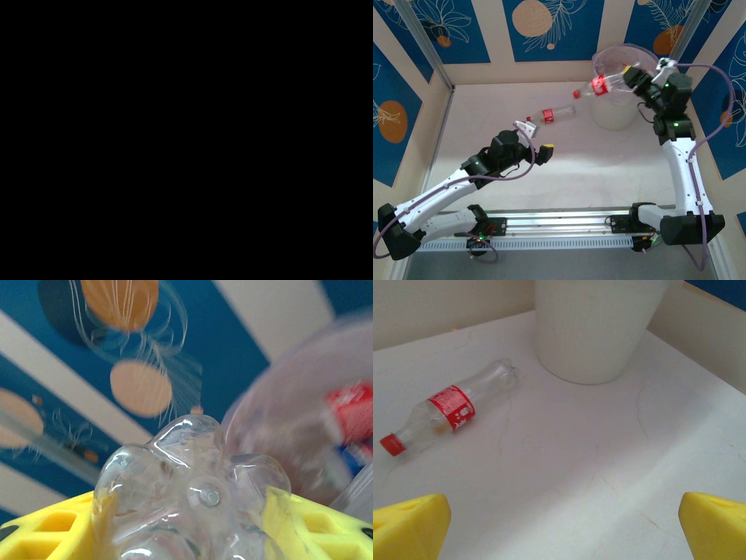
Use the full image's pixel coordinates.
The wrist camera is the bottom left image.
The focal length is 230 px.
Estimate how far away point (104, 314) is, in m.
0.470
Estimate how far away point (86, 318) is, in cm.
48.7
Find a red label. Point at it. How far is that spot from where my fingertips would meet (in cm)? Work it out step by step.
Where the fingertips would meet: at (188, 501), depth ≈ 9.4 cm
Red label: at (353, 411), depth ≈ 23.8 cm
Ahead = object depth − fingertip depth = 23.8 − 9.4 = 14.4 cm
Right of the fingertips ≈ 17.4 cm
Down from the fingertips ≈ -4.3 cm
Total distance = √(ahead² + right² + down²) = √(14.4² + 17.4² + (-4.3)²) = 23.0 cm
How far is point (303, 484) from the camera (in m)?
0.279
